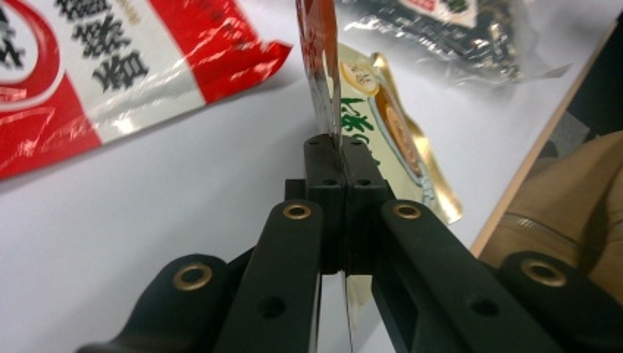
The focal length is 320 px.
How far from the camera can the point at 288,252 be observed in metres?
0.065

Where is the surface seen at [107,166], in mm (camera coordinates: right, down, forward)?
(-104, -5, 161)

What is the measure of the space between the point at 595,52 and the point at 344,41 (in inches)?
12.58

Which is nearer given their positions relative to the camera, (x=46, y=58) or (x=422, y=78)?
(x=46, y=58)

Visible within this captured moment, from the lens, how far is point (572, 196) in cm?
25.2

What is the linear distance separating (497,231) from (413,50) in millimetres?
156

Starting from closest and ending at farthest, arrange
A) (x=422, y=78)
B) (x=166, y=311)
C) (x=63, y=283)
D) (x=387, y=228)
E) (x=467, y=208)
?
(x=166, y=311) < (x=387, y=228) < (x=63, y=283) < (x=467, y=208) < (x=422, y=78)

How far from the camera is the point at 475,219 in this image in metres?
0.217

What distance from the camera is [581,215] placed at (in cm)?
24.0

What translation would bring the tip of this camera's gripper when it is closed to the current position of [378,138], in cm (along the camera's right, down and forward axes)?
(3.1, -1.5, 6.0)

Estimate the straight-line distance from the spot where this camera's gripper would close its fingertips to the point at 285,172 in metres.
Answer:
0.083

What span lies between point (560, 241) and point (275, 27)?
26.1cm

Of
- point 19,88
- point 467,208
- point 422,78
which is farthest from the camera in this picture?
point 422,78

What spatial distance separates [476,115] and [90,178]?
10.54 inches

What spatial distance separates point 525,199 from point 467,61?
0.121m

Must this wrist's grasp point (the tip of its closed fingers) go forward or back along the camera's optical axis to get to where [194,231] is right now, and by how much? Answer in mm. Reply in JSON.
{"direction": "forward", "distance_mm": 53}

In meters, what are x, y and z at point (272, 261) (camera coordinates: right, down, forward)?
(-0.008, 0.017, 0.063)

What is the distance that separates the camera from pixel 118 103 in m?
0.170

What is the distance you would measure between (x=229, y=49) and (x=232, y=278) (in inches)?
6.40

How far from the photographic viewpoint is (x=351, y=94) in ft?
0.568

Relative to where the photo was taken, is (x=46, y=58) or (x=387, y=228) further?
(x=46, y=58)

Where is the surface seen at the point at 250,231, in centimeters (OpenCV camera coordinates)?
(-3.2, 2.9, 16.9)

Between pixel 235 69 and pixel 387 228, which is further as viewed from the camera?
pixel 235 69

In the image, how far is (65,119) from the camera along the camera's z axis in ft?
0.529

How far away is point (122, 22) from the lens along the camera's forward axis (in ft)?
0.616

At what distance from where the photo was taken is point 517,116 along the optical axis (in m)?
0.272

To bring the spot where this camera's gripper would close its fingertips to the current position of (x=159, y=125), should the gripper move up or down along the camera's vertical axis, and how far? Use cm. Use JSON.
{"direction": "up", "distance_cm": 2.4}
